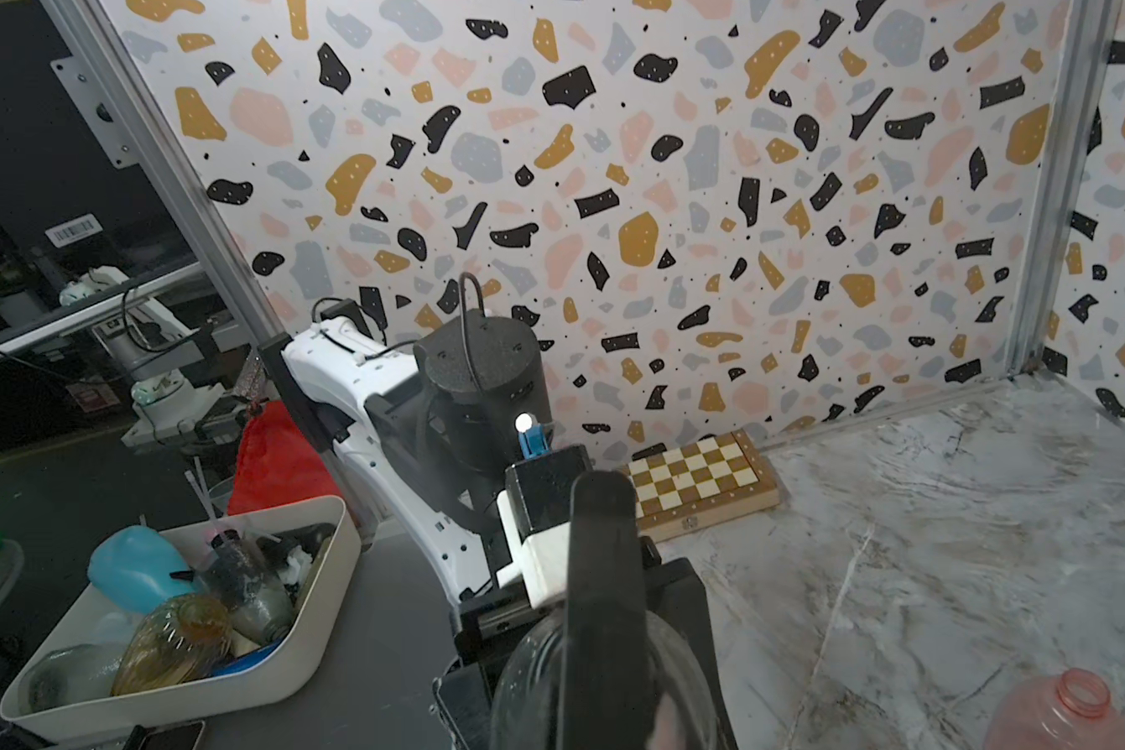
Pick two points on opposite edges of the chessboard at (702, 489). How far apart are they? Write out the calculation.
Actual span ≈ 11.8 cm
Opposite edges: (688, 444), (713, 524)
Span in pixels = √((713 - 688)² + (524 - 444)²) = 84 px
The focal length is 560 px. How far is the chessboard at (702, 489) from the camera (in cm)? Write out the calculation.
Depth = focal length × actual span / span in pixels = 560 × 11.8 / 84 = 78.7 cm
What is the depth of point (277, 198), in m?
0.65
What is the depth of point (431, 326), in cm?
75.2
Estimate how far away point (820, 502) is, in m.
0.71
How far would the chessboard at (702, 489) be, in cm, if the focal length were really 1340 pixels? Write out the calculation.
Depth = focal length × actual span / span in pixels = 1340 × 11.8 / 84 = 188.2 cm
